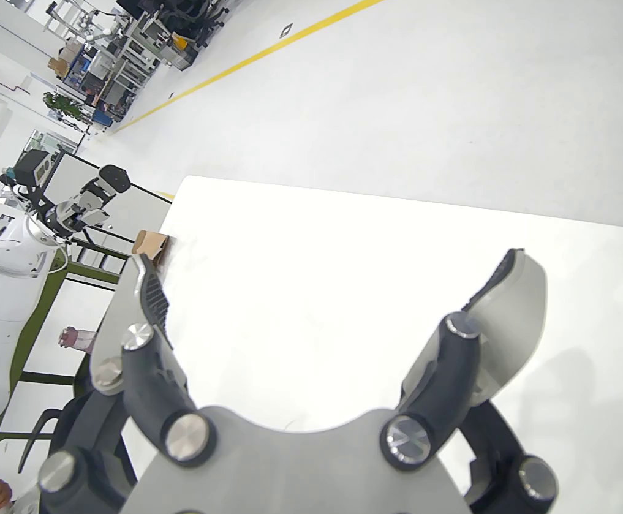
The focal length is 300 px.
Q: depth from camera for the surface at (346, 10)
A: roughly 1.75 meters
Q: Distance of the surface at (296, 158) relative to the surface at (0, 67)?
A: roughly 6.70 meters
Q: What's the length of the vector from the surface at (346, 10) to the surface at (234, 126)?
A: roughly 1.12 meters
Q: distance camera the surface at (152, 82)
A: roughly 4.58 meters
